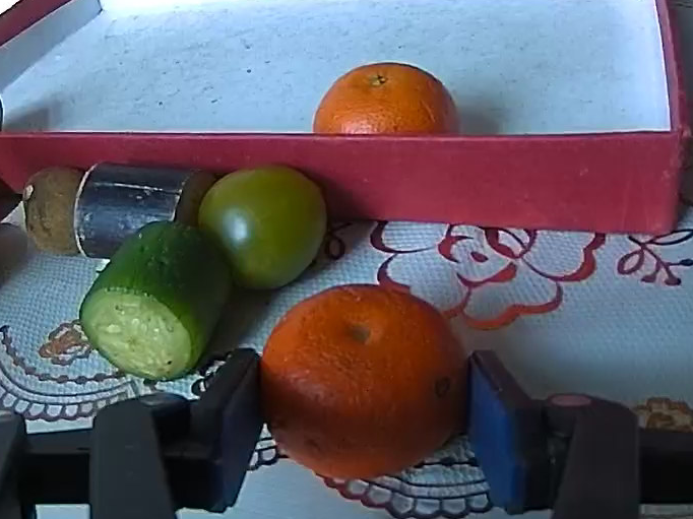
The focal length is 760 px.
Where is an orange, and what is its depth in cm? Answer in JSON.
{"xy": [365, 380], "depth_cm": 12.5}
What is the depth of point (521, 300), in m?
0.189
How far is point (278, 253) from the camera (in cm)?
19.4
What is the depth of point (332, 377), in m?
0.125
